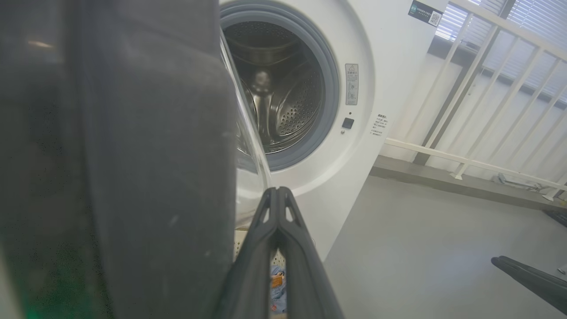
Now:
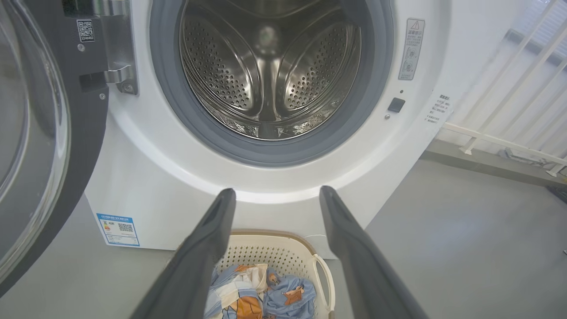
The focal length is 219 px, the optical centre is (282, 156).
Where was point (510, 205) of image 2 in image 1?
[506, 228]
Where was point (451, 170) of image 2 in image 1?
[445, 196]
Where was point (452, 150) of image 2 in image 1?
[443, 176]
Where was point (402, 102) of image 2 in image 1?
[352, 120]
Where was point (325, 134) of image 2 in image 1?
[298, 146]
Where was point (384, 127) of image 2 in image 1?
[341, 140]
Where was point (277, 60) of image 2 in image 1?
[269, 96]
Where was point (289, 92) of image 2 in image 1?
[280, 121]
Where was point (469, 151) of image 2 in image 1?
[460, 176]
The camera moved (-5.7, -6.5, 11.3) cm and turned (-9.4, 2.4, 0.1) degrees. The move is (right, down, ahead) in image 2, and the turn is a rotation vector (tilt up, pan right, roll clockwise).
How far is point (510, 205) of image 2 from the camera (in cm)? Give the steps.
Match in image 1: (506, 228)
Lens distortion: too large to triangulate
Depth by eye ≈ 110.7 cm
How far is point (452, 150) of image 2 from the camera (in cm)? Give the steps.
Match in image 1: (443, 176)
Lens distortion: small
Corrected for the turn = (443, 176) rotated by (9.4, -2.4, -0.1) degrees = (429, 140)
Disparity in x = 429 - 452 = -23 px
Pixels from centre = 429 - 282 = 147 px
Depth = (focal length × move right - pixels from centre × move ahead) / disparity = (219 × (-5.7) - 147 × 11.3) / (-23) = (-1248.3 - 1661.1) / (-23) = -2909.4 / (-23) = 126.5 cm
